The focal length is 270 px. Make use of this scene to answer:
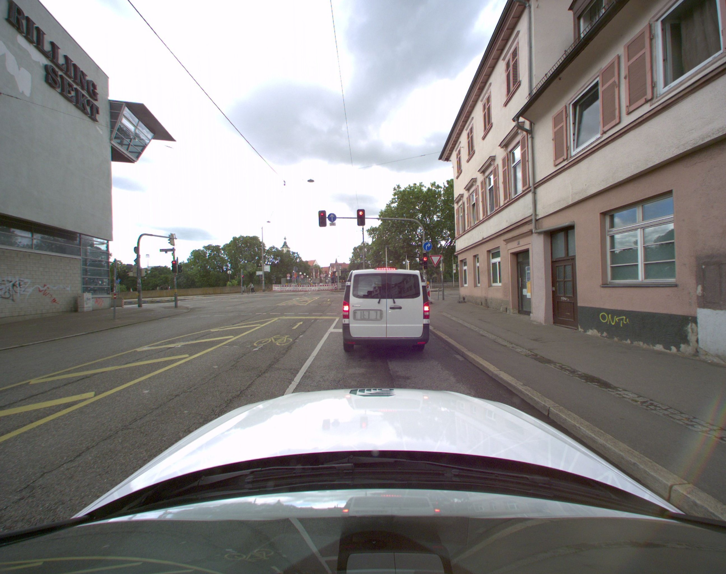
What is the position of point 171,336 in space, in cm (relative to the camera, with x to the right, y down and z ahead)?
(-604, 154, 836)

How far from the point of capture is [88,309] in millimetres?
16657

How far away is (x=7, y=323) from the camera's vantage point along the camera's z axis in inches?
498

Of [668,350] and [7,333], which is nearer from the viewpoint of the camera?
[668,350]

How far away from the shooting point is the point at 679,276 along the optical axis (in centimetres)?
512

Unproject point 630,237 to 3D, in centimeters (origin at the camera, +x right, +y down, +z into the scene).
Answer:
(607, -110, 628)

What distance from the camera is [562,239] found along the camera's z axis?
854 cm

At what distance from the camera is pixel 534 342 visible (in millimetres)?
6699

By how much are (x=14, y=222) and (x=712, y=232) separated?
24446mm

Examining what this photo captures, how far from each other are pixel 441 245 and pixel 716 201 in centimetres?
4814

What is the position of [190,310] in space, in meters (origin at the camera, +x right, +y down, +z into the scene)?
(-11.44, 1.60, 17.50)

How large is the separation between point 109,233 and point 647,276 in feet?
86.2

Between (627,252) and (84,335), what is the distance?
17.0 meters

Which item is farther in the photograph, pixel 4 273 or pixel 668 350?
pixel 4 273

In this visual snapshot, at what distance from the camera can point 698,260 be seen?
4.84m

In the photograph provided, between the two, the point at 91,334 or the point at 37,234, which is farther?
the point at 37,234

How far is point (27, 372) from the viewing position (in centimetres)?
503

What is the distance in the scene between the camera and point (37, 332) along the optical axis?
10181 millimetres

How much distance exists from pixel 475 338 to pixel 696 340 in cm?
383

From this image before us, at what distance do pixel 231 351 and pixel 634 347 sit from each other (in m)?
8.90

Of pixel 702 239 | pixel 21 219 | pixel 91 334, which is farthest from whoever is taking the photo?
pixel 21 219

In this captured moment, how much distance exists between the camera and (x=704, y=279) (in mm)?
4755

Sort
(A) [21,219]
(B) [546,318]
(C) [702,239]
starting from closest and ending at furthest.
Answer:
(C) [702,239]
(B) [546,318]
(A) [21,219]
